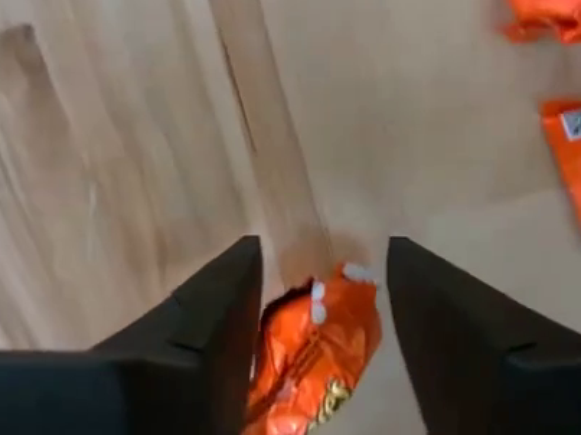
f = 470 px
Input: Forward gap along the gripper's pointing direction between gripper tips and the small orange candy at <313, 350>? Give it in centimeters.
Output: 1.1 centimeters
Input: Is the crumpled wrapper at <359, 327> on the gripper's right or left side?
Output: right
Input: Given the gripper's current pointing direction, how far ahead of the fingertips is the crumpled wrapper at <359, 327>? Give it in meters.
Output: 0.017 meters
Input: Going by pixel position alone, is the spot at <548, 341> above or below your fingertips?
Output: below
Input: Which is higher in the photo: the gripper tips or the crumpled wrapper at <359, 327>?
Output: the gripper tips
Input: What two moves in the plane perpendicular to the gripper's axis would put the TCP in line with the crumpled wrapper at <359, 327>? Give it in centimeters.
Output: right: 1.1 centimeters; down: 3.2 centimeters
